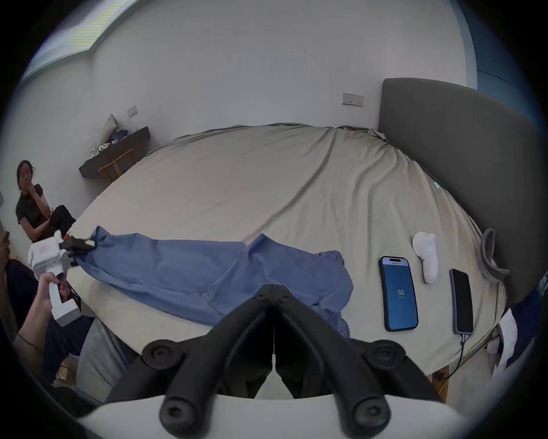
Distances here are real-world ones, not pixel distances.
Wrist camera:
How far off is pixel x=411, y=191 from pixel x=324, y=171?
Answer:
339 millimetres.
Taking 100 millimetres as the threshold, is pixel x=392, y=293 beyond it from the camera?
Answer:
Yes.
Seen from the camera, which is farther off, pixel x=324, y=171 or pixel x=188, y=138?
Answer:
Pixel x=188, y=138.
Pixel x=148, y=232 or pixel x=297, y=128, farther from camera?
Answer:
Pixel x=297, y=128.
